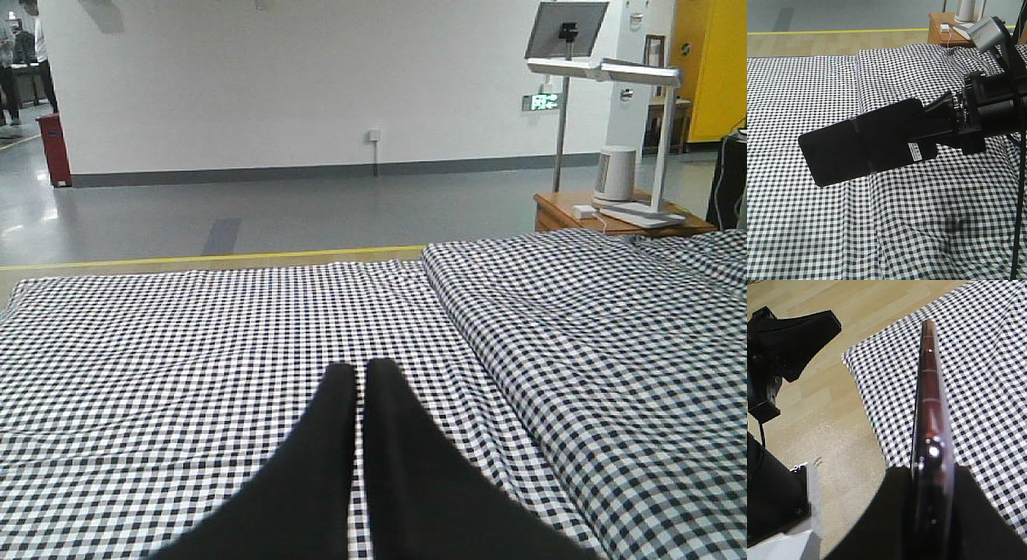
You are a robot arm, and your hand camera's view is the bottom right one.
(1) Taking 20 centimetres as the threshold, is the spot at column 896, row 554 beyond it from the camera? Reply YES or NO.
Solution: NO
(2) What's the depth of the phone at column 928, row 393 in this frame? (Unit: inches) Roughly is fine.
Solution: Roughly 5 inches.
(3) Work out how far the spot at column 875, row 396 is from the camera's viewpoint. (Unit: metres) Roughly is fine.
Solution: The spot at column 875, row 396 sits about 1.10 metres away.
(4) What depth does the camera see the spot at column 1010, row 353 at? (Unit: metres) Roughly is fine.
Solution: Approximately 0.98 metres.
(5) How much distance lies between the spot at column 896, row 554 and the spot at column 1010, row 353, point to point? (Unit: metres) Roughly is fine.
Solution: Estimated: 0.96 metres.
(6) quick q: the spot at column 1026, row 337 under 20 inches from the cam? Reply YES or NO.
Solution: NO
